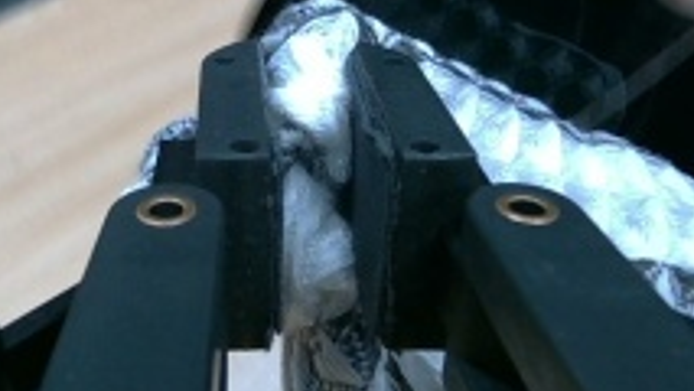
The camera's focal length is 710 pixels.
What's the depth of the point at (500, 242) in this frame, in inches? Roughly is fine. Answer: Around 3 in.
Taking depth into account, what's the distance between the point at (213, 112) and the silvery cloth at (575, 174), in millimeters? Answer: Around 52 mm.
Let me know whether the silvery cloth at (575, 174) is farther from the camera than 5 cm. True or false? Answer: True.
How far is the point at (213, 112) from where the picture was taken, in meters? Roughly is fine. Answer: Around 0.09 m.
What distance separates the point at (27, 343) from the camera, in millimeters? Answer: Around 68 mm.
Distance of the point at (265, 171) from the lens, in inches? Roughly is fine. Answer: Around 3 in.
